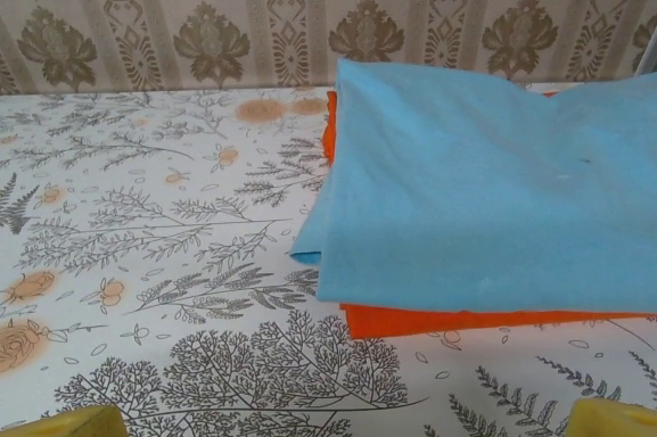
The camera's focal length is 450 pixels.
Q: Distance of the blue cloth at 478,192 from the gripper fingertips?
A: ~14.8 centimetres
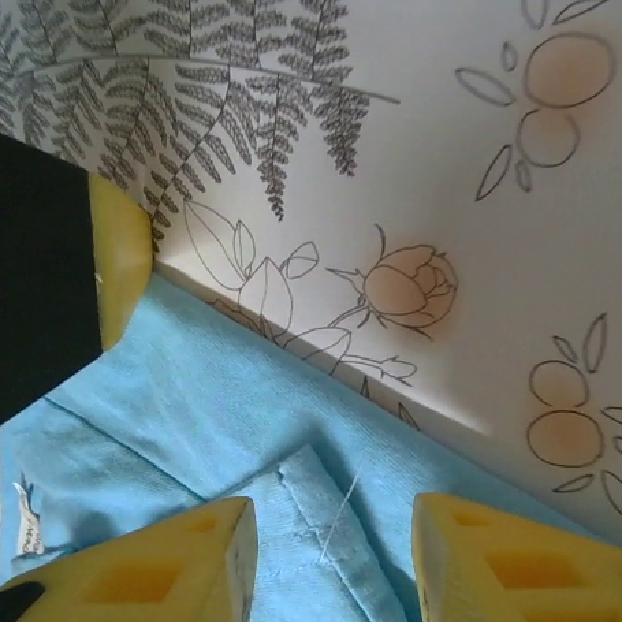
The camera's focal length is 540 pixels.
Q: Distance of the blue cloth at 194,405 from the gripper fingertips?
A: ~5.3 centimetres
